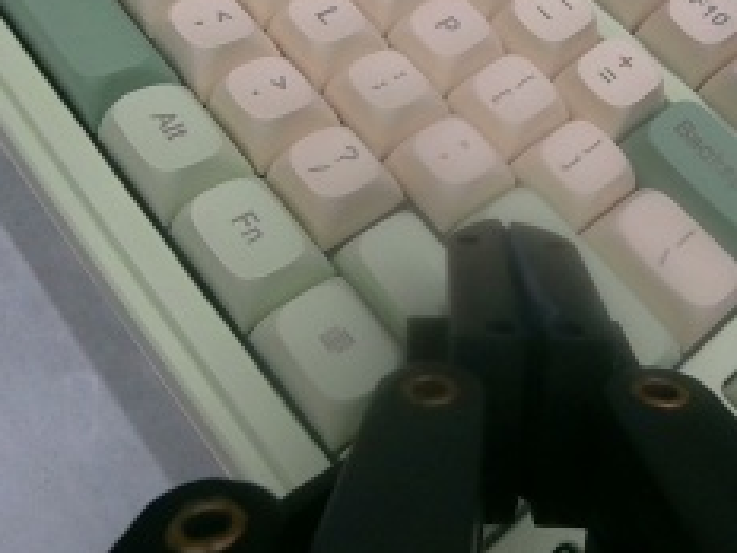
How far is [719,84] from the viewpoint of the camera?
0.432ft

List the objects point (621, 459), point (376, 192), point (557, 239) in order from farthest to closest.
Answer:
point (376, 192) > point (557, 239) > point (621, 459)

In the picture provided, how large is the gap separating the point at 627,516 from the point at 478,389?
19 millimetres

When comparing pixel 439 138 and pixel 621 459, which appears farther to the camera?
pixel 439 138

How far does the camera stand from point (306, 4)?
133mm

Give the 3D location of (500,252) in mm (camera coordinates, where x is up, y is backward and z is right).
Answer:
(3, -91, 18)

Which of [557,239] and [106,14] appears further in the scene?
[106,14]

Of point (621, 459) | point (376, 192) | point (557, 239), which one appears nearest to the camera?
point (621, 459)

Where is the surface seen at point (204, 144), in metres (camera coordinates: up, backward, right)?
(0.022, -0.118, -0.027)

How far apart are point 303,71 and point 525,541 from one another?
0.299ft

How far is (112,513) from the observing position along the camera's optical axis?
0.386 ft

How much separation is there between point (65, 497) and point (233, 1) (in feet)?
0.302

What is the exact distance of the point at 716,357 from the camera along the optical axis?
0.367 ft

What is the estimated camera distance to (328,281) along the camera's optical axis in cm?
10.9

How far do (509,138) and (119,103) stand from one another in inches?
2.66

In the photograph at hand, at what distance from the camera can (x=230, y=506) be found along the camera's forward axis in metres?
0.063

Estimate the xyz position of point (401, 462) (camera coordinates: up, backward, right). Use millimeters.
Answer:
(-17, -62, 3)

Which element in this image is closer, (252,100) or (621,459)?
(621,459)

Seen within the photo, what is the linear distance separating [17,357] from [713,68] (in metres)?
0.144

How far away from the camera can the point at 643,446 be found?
62 mm

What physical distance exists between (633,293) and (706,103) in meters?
0.051

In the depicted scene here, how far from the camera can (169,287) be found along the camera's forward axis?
4.47 inches

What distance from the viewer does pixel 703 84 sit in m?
0.137
